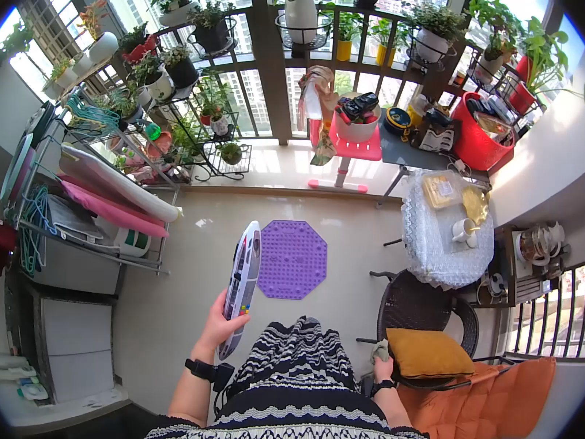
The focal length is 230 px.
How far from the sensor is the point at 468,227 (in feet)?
2.562

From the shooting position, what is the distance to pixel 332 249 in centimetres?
171.7

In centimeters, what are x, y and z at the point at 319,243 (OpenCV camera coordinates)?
(17.6, 15.9, 146.4)

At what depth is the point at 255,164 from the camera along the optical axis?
1.922 m

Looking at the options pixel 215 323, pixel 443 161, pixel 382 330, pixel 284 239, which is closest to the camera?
pixel 215 323

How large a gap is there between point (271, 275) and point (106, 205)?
40.66 inches

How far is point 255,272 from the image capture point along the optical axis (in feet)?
1.490

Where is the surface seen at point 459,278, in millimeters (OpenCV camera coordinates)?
(762, 264, 792)

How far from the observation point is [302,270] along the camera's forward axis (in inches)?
55.96

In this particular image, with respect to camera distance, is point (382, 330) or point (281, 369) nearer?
point (281, 369)

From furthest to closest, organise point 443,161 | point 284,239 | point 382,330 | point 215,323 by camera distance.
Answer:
1. point 284,239
2. point 443,161
3. point 382,330
4. point 215,323

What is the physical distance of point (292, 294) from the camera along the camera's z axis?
4.464 feet

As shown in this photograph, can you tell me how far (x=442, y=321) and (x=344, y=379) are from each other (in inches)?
32.16

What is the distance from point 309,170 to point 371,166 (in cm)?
57.6

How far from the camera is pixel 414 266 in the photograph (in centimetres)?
88.4

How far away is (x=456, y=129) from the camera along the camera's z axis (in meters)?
0.877

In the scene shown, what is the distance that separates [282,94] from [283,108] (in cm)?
12.6

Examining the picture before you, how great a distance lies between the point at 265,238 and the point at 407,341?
1.060m

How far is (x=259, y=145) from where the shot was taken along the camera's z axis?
1615mm

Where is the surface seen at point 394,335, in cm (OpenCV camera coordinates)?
(44.1, 49.5, 80.3)

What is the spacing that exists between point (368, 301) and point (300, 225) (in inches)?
26.80
